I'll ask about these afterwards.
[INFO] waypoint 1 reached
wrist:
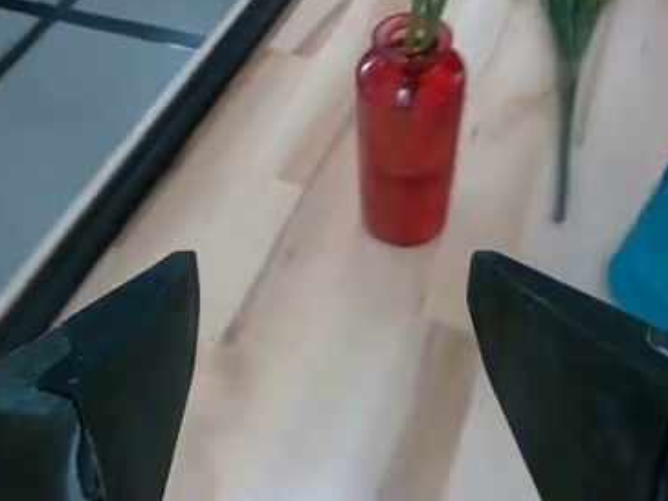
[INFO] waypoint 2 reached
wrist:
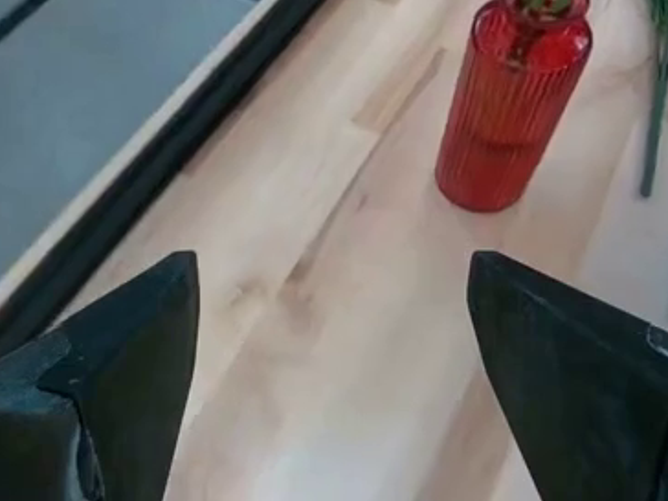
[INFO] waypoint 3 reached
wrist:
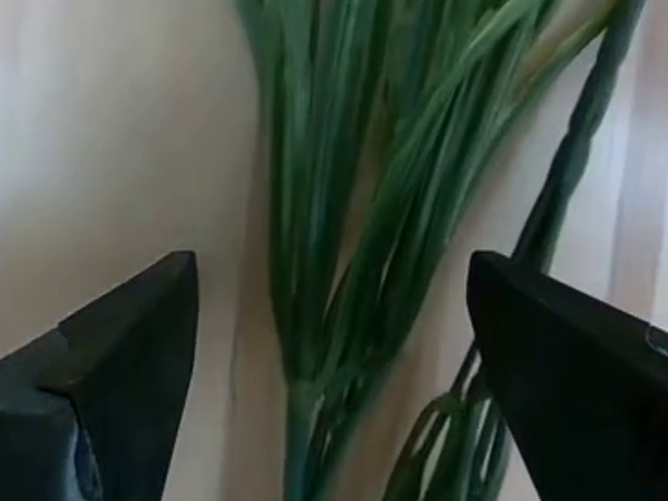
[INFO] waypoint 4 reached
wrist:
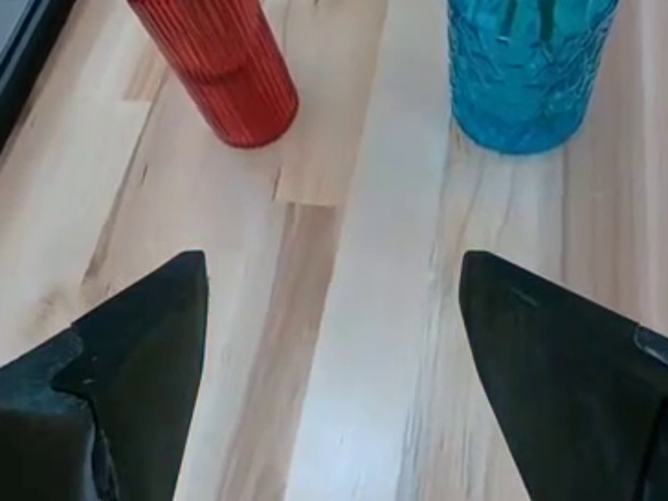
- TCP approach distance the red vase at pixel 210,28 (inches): 6.5
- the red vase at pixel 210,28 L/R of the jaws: left
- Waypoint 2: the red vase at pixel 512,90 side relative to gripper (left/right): right
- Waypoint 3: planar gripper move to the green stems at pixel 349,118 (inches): right 0.1; up 1.1
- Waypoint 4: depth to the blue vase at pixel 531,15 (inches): 8.5
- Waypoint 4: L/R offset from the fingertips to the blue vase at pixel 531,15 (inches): right 3.2
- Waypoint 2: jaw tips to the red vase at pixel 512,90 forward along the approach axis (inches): 6.7
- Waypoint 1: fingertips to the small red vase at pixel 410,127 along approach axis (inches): 6.7
